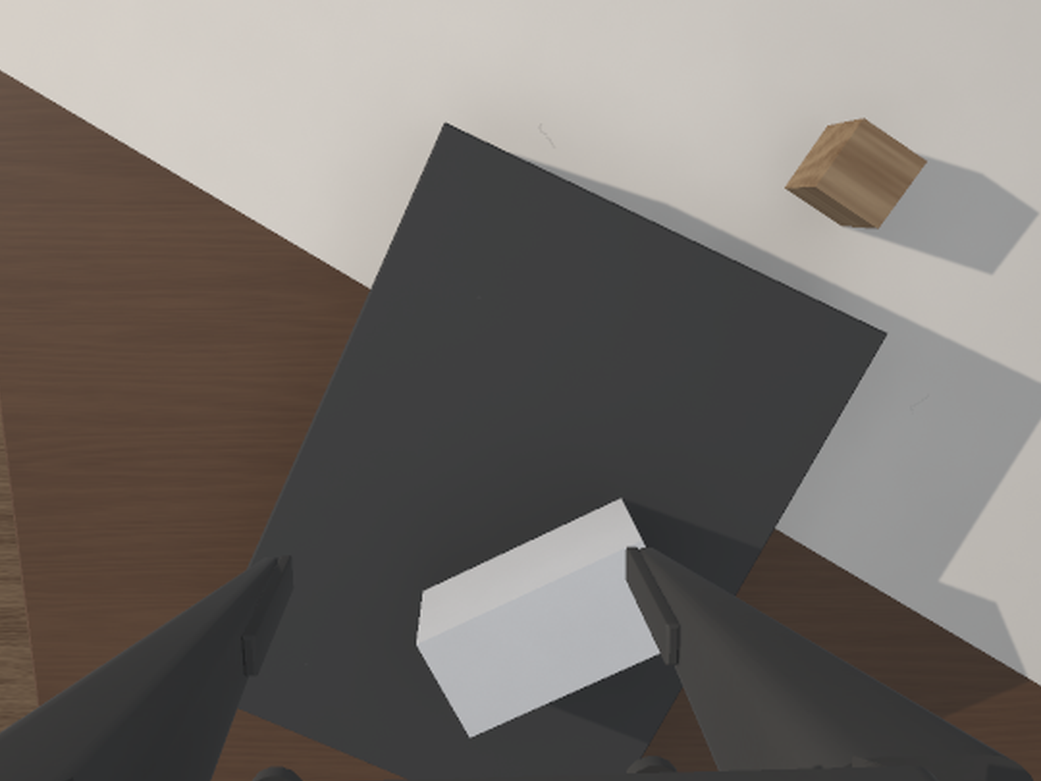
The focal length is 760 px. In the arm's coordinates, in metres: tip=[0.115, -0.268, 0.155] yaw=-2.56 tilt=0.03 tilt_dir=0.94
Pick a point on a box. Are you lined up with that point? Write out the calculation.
Box: at (523, 430)
Spot straight below the gripper: (464, 432)
Gap right in the picture ≈ 0.018 m
Gap up in the picture ≈ 0.002 m
Picture right, in the arm's axes = (cos(yaw), sin(yaw)) = (cos(-2.56), sin(-2.56)) = (-0.836, -0.549)
Picture up, in the arm's axes = (-sin(yaw), cos(yaw)) = (0.549, -0.836)
Move = gap right × picture right + gap up × picture up = 0.018 × (-0.836, -0.549) + 0.002 × (0.549, -0.836) = (-0.014, -0.012) m
Target = tip + move = (0.115, -0.268) + (-0.014, -0.012) = (0.101, -0.280) m
Length of the move = √((-0.014)² + (-0.012)²) = 0.018 m
Lined up (within 0.02 m)? 0.018 < 0.02, so yes
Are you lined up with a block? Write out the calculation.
Block: at (536, 621)
Spot straight below the gripper: (464, 432)
Gap right in the picture ≈ 0.019 m
Gap up in the picture ≈ -0.045 m
Picture right, in the arm's axes = (cos(yaw), sin(yaw)) = (cos(-2.56), sin(-2.56)) = (-0.836, -0.549)
Picture up, in the arm's axes = (-sin(yaw), cos(yaw)) = (0.549, -0.836)
Move = gap right × picture right + gap up × picture up = 0.019 × (-0.836, -0.549) + (-0.045) × (0.549, -0.836) = (-0.041, 0.027) m
Target = tip + move = (0.115, -0.268) + (-0.041, 0.027) = (0.074, -0.241) m
Length of the move = √((-0.041)² + 0.027²) = 0.049 m
Lined up (within 0.02 m)? 0.049 ≥ 0.02, so no
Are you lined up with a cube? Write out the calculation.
Cube: at (854, 174)
Spot straight below the gripper: (464, 432)
Gap right in the picture ≈ 0.118 m
Gap up in the picture ≈ 0.076 m
Picture right, in the arm's axes = (cos(yaw), sin(yaw)) = (cos(-2.56), sin(-2.56)) = (-0.836, -0.549)
Picture up, in the arm's axes = (-sin(yaw), cos(yaw)) = (0.549, -0.836)
Move = gap right × picture right + gap up × picture up = 0.118 × (-0.836, -0.549) + 0.076 × (0.549, -0.836) = (-0.057, -0.128) m
Target = tip + move = (0.115, -0.268) + (-0.057, -0.128) = (0.058, -0.396) m
Length of the move = √((-0.057)² + (-0.128)²) = 0.140 m
Lined up (within 0.02 m)? 0.140 ≥ 0.02, so no
